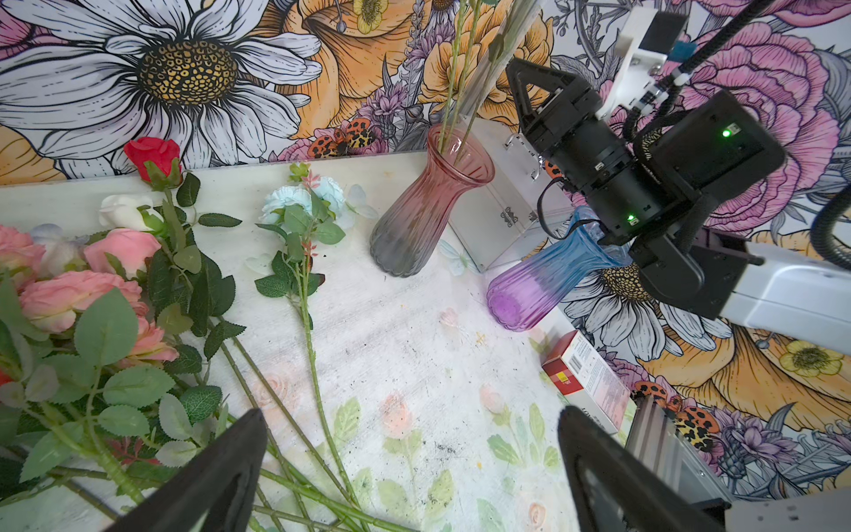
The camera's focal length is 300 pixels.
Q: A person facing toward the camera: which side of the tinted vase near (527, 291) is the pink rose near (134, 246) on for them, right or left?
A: right
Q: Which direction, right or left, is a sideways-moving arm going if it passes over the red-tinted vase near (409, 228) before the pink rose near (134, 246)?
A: left
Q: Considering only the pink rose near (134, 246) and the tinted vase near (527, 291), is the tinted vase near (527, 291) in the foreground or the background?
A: the background
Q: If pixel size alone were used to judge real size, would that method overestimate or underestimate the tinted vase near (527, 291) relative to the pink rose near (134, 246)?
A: underestimate
